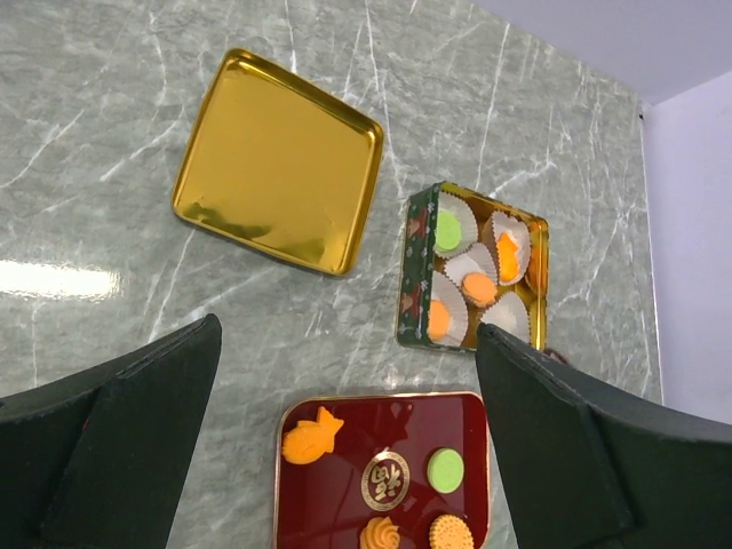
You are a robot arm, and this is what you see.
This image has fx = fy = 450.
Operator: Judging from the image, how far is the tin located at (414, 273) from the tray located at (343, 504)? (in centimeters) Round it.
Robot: The distance is about 23 cm.
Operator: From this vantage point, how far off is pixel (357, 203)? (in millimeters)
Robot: Around 464 mm.
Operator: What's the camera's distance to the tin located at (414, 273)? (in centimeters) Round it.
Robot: 46 cm or so.
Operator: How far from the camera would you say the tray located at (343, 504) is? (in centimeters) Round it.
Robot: Somewhere near 41 cm.
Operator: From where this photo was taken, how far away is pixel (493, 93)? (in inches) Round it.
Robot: Roughly 23 in from the viewpoint.
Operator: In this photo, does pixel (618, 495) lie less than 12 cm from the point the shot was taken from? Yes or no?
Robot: yes
